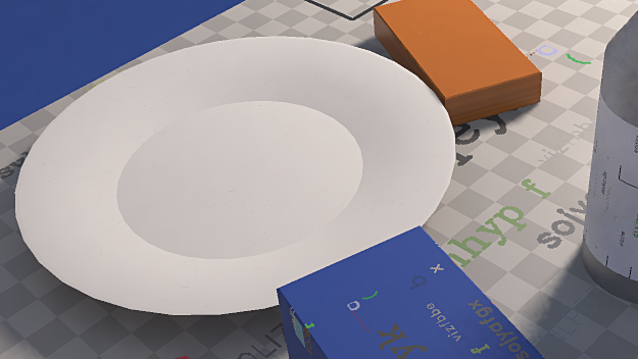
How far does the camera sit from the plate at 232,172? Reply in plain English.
0.530 m or so.
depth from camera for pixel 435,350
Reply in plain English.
It's roughly 0.318 m from the lens.
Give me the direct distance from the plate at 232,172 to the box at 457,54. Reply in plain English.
0.156 m or so.
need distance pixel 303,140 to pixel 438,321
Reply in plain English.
They're about 0.237 m apart.
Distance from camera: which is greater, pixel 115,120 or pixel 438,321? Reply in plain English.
I'd go with pixel 115,120.
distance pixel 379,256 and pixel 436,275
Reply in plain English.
I'd say 0.024 m.
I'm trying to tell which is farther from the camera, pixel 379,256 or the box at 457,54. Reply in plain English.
The box at 457,54 is the more distant one.
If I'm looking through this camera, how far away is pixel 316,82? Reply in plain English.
About 0.582 m from the camera.
